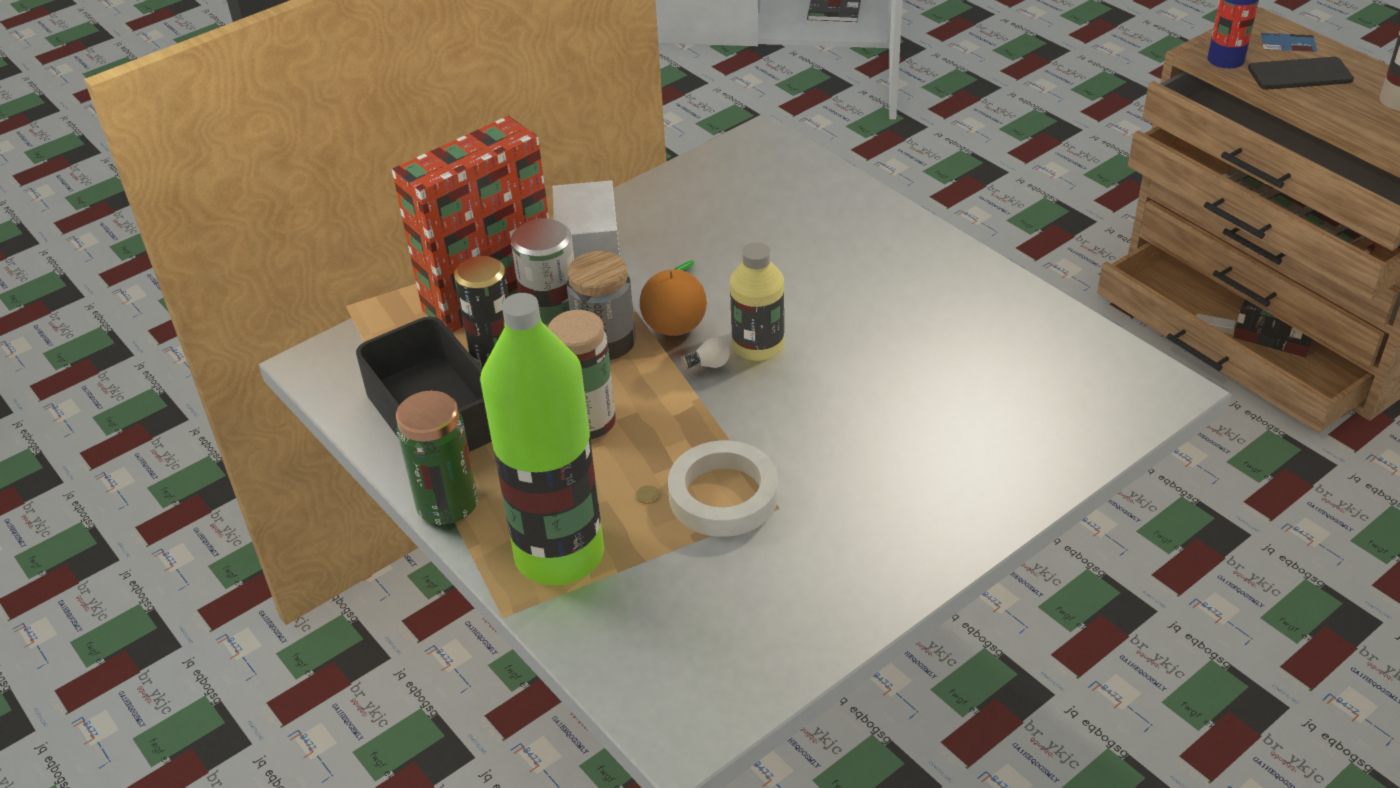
**Question:** What's the z-distance of the point at column 468, row 371 from the camera?
**Answer:** approximately 1.63 metres

**Question:** Need depth of the jar seen at column 436, row 457 from the camera.
**Answer:** approximately 1.44 metres

**Question:** which one is more distant the bottle seen at column 757, row 305 or the point at column 402, row 540
**Answer:** the point at column 402, row 540

**Question:** Which one is closer to the lens, the can seen at column 481, row 303 or the point at column 1306, row 187, in this image?
**Answer:** the can seen at column 481, row 303

**Question:** Along the viewing direction, how far away is the point at column 523, row 544?
**Answer:** approximately 1.42 metres

**Question:** Find the depth of the point at column 743, row 451.
**Answer:** approximately 1.54 metres

